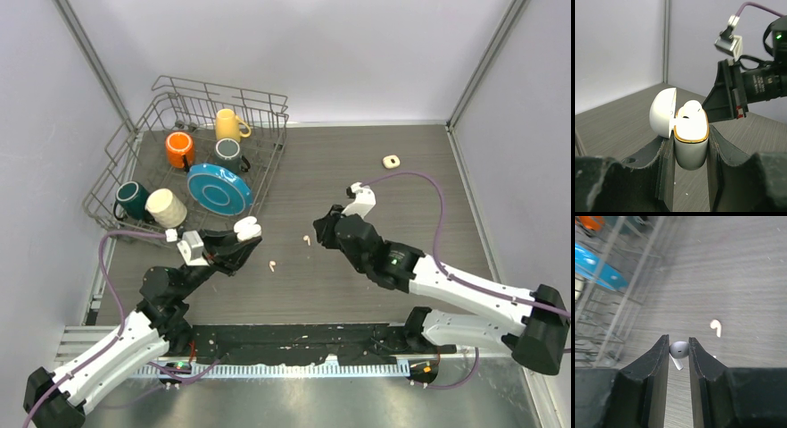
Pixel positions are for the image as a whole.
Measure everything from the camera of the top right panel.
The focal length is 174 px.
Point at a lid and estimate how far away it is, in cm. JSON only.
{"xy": [661, 117], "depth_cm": 10.1}
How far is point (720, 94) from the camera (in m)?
0.295
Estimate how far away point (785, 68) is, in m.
0.261
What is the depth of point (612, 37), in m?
0.691
